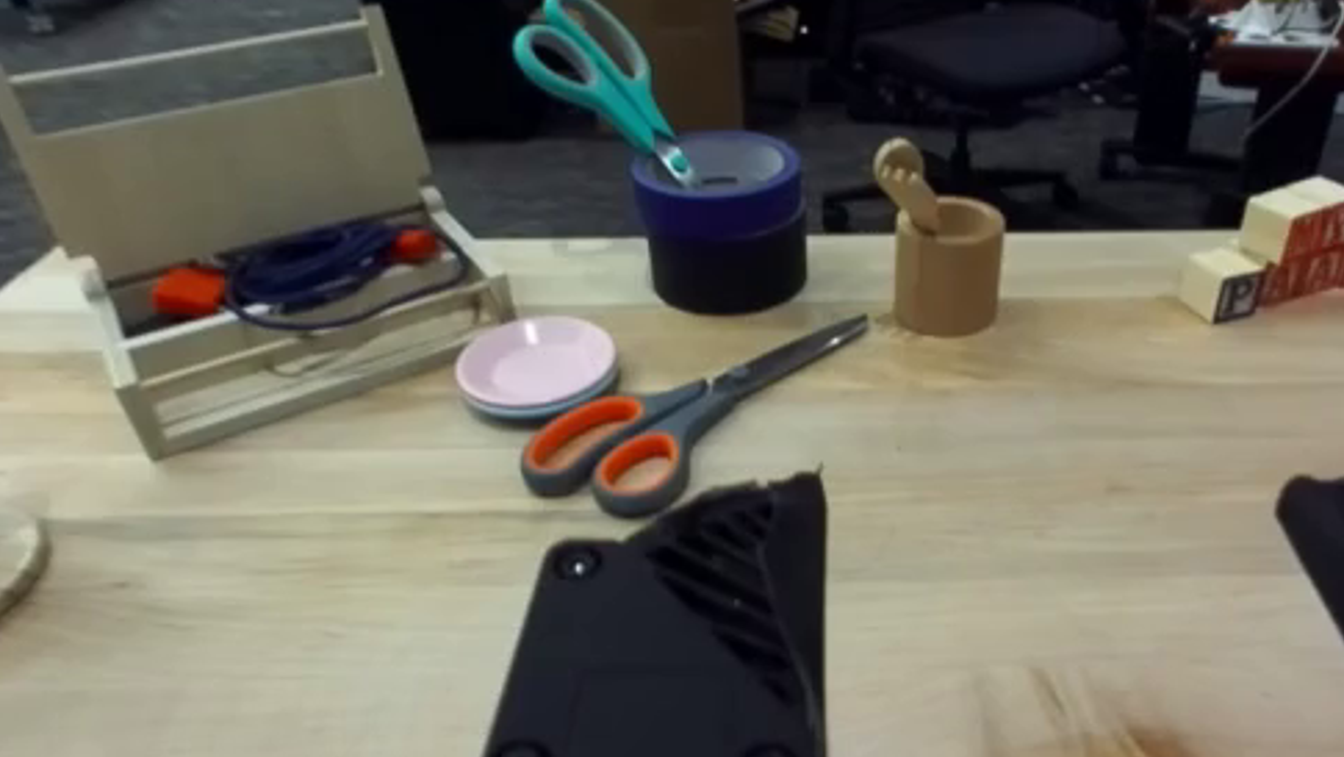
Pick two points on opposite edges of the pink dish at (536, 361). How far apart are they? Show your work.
Actual size ~ 8.0 cm
Edges: (455, 373), (614, 350)
Apparent size = sqrt((614 - 455)**2 + (373 - 350)**2) = 161 px
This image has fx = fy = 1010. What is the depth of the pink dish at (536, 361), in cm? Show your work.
Depth = focal length * actual size / apparent size = 1010 * 8.0 / 161 = 50.2 cm
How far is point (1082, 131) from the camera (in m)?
3.131
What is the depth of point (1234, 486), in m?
0.458
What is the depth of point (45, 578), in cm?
41.8
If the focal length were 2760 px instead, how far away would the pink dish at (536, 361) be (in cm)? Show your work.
Depth = focal length * actual size / apparent size = 2760 * 8.0 / 161 = 137.1 cm
